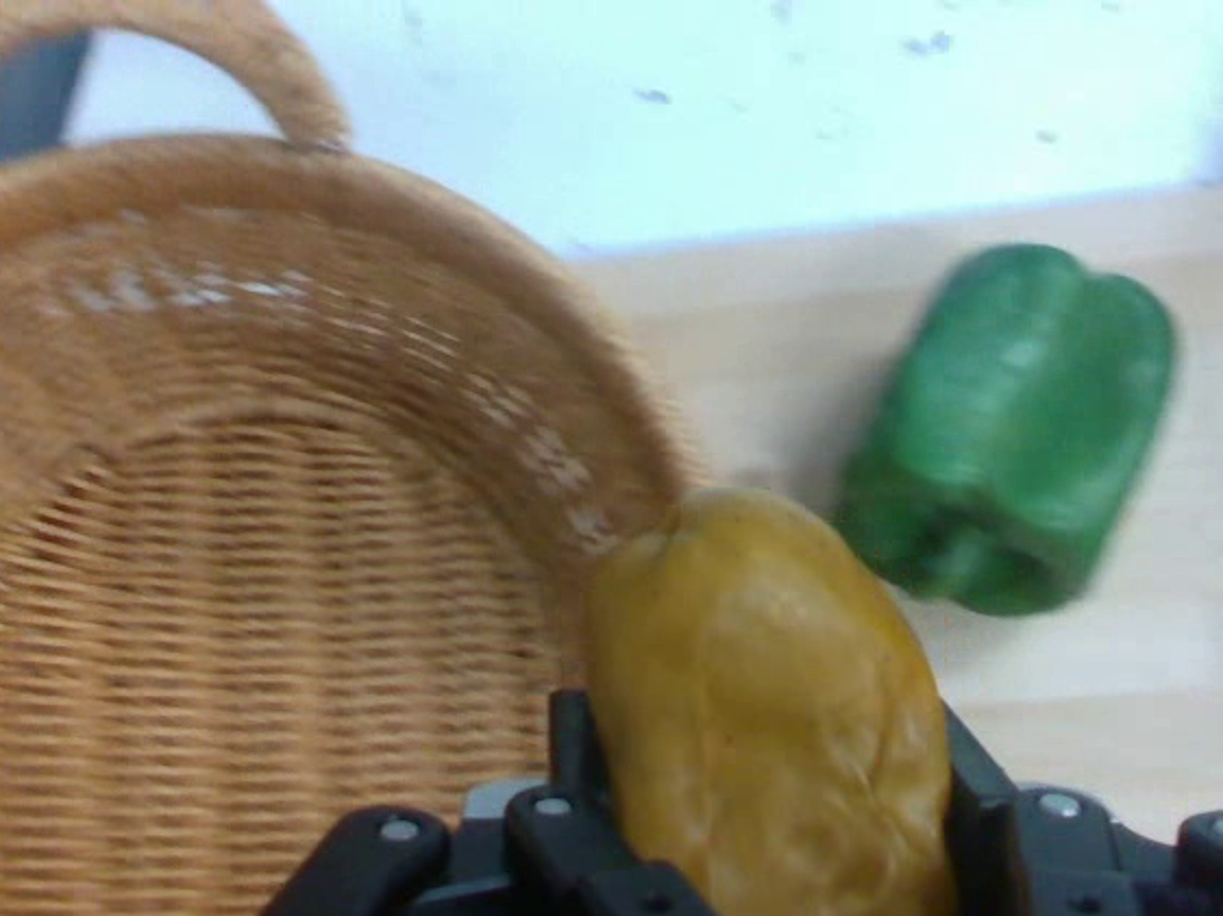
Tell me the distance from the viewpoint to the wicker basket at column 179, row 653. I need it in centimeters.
~36.4 cm.
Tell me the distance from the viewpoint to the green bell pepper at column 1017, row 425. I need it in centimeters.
~30.4 cm.
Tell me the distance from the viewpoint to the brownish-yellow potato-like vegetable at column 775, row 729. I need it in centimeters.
~14.7 cm.
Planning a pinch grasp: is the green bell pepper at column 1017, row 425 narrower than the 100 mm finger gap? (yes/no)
Yes.
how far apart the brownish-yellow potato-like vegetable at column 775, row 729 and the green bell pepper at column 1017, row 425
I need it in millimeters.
~184 mm.
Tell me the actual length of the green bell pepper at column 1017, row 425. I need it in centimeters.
~8.8 cm.
